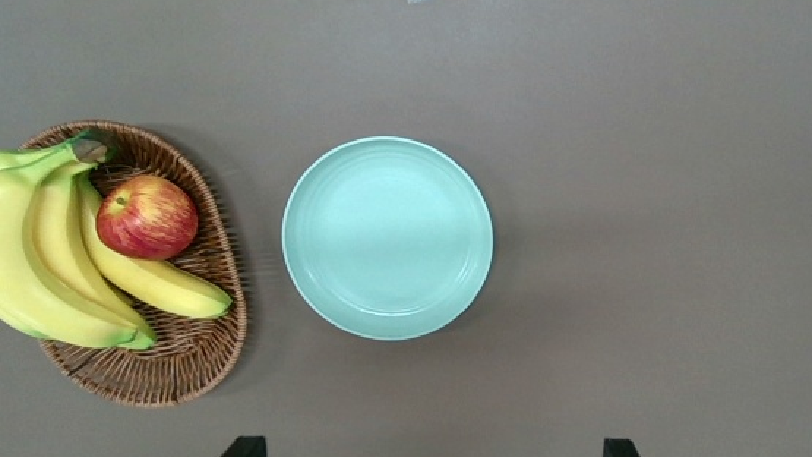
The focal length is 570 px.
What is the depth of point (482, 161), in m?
0.545
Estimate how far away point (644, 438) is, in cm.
61.2
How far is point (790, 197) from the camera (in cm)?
55.7
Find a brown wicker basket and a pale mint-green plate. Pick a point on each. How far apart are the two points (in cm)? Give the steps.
Brown wicker basket: pixel (193, 355), depth ~ 57.0 cm
Pale mint-green plate: pixel (388, 236), depth ~ 55.6 cm
Difference in the image plane ~ 23.3 cm
Depth difference = 57.0 - 55.6 = 1.4 cm
Distance = sqrt(difference in the image plane**2 + depth difference**2) = sqrt(23.3**2 + 1.4**2) = 23.3 cm
